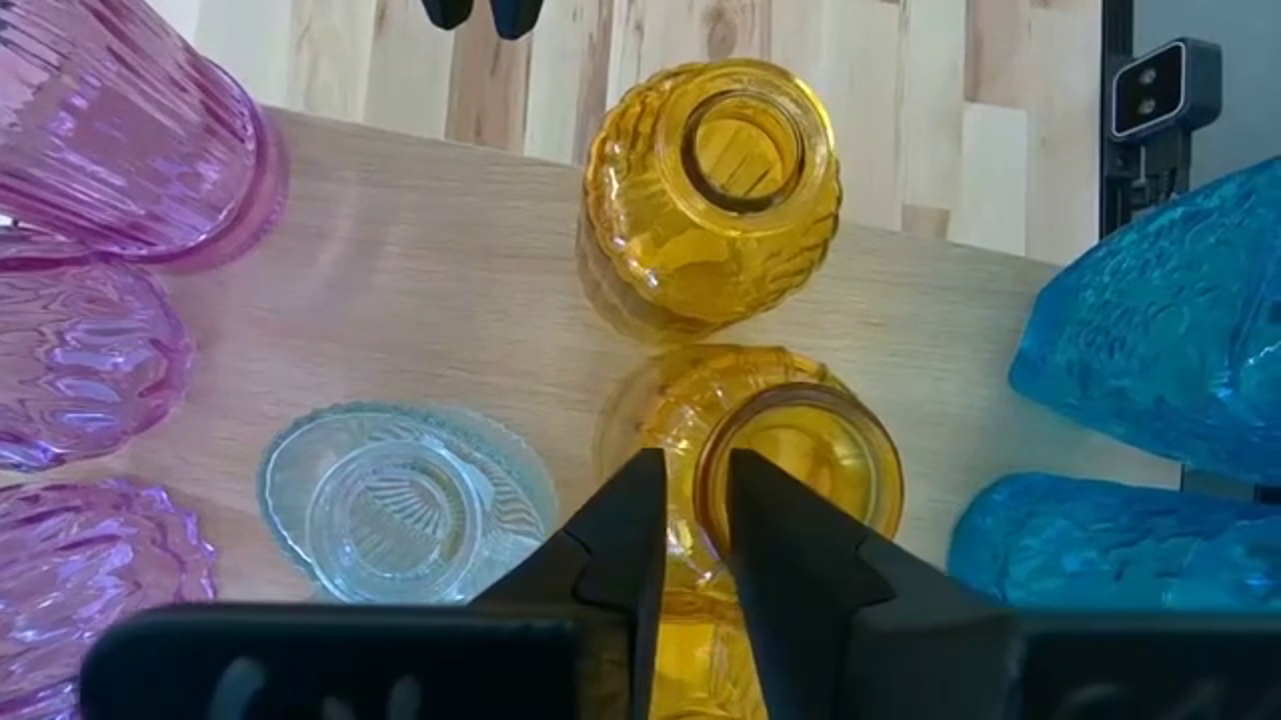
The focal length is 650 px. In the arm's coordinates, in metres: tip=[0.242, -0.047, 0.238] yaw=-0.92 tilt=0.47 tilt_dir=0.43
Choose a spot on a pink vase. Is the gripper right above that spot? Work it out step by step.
Pink vase: at (145, 163)
Where the gripper would land: (699, 476)
Error right in the image ~ -0.121 m
Error up in the image ~ 0.069 m
Image right, in the arm's axes = (cos(yaw), sin(yaw)) = (cos(-0.92), sin(-0.92)) = (0.606, -0.796)
Image up, in the arm's axes = (-sin(yaw), cos(yaw)) = (0.796, 0.606)
Move = error right * image right + error up * image up = -0.121 * (0.606, -0.796) + 0.069 * (0.796, 0.606) = (-0.018, 0.138) m
New position = tip + move = (0.242, -0.047) + (-0.018, 0.138) = (0.224, 0.091) m
Distance to move = sqrt((-0.018)**2 + 0.138**2) = 0.139 m
Lined up (within 0.02 m)? 0.139 >= 0.02, so no
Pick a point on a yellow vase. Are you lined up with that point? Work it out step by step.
Yellow vase: at (713, 177)
Where the gripper would land: (699, 476)
Error right in the image ~ 0.005 m
Error up in the image ~ 0.056 m
Image right, in the arm's axes = (cos(yaw), sin(yaw)) = (cos(-0.92), sin(-0.92)) = (0.606, -0.796)
Image up, in the arm's axes = (-sin(yaw), cos(yaw)) = (0.796, 0.606)
Move = error right * image right + error up * image up = 0.005 * (0.606, -0.796) + 0.056 * (0.796, 0.606) = (0.048, 0.030) m
New position = tip + move = (0.242, -0.047) + (0.048, 0.030) = (0.290, -0.017) m
Distance to move = sqrt(0.048**2 + 0.030**2) = 0.057 m
Lined up (within 0.02 m)? 0.057 >= 0.02, so no
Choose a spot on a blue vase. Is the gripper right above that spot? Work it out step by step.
Blue vase: at (1149, 351)
Where the gripper would land: (699, 476)
Error right in the image ~ 0.127 m
Error up in the image ~ 0.028 m
Image right, in the arm's axes = (cos(yaw), sin(yaw)) = (cos(-0.92), sin(-0.92)) = (0.606, -0.796)
Image up, in the arm's axes = (-sin(yaw), cos(yaw)) = (0.796, 0.606)
Move = error right * image right + error up * image up = 0.127 * (0.606, -0.796) + 0.028 * (0.796, 0.606) = (0.099, -0.084) m
New position = tip + move = (0.242, -0.047) + (0.099, -0.084) = (0.341, -0.131) m
Distance to move = sqrt(0.099**2 + (-0.084)**2) = 0.130 m
Lined up (within 0.02 m)? 0.130 >= 0.02, so no
